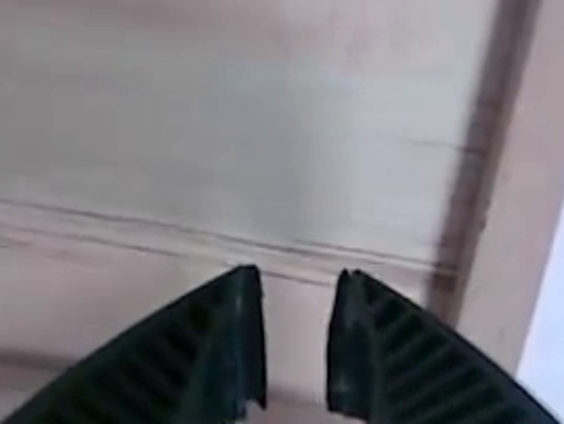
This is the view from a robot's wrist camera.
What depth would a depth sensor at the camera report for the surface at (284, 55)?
About 0.126 m.
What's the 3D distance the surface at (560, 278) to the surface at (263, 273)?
roughly 0.044 m
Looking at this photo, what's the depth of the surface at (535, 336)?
0.142 m or so.
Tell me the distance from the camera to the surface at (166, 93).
Depth: 0.129 m.
